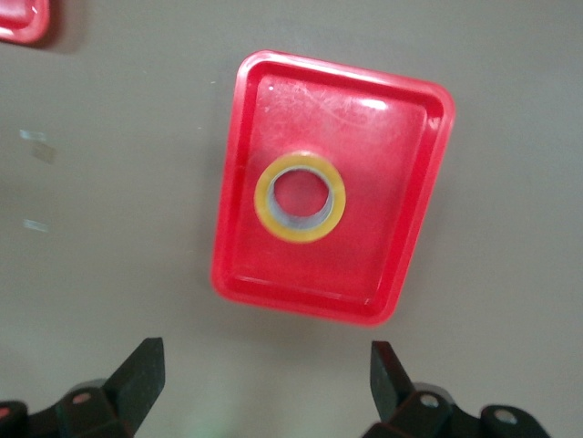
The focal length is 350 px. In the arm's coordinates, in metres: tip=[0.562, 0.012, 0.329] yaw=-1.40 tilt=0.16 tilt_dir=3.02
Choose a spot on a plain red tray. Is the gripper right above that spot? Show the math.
Plain red tray: at (377, 125)
Spot straight below the gripper: (294, 198)
Offset right in the image ≈ 0.107 m
Offset up in the image ≈ 0.097 m
Image right, in the arm's axes = (cos(yaw), sin(yaw)) = (cos(-1.40), sin(-1.40)) = (0.170, -0.985)
Image up, in the arm's axes = (-sin(yaw), cos(yaw)) = (0.985, 0.170)
Move = offset right × image right + offset up × image up = 0.107 × (0.170, -0.985) + 0.097 × (0.985, 0.170) = (0.114, -0.089) m
New position = tip + move = (0.562, 0.012) + (0.114, -0.089) = (0.676, -0.077) m
Length of the move = √(0.114² + (-0.089)²) = 0.145 m
Lined up (within 0.02 m)? 0.145 ≥ 0.02, so no
